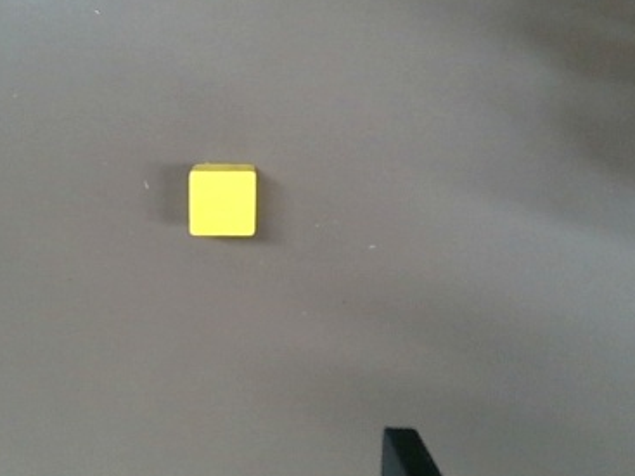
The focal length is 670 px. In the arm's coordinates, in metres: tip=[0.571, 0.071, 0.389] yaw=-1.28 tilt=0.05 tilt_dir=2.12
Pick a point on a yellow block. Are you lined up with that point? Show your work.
Yellow block: at (222, 187)
Where the gripper would land: (242, 218)
Error right in the picture ≈ -0.015 m
Error up in the picture ≈ 0.024 m
Picture right, in the arm's axes = (cos(yaw), sin(yaw)) = (cos(-1.28), sin(-1.28)) = (0.287, -0.958)
Picture up, in the arm's axes = (-sin(yaw), cos(yaw)) = (0.958, 0.287)
Move = error right × picture right + error up × picture up = -0.015 × (0.287, -0.958) + 0.024 × (0.958, 0.287) = (0.019, 0.021) m
Goal = tip + move = (0.571, 0.071) + (0.019, 0.021) = (0.590, 0.092) m
Length of the move = √(0.019² + 0.021²) = 0.028 m
Lined up (within 0.02 m)? 0.028 ≥ 0.02, so no
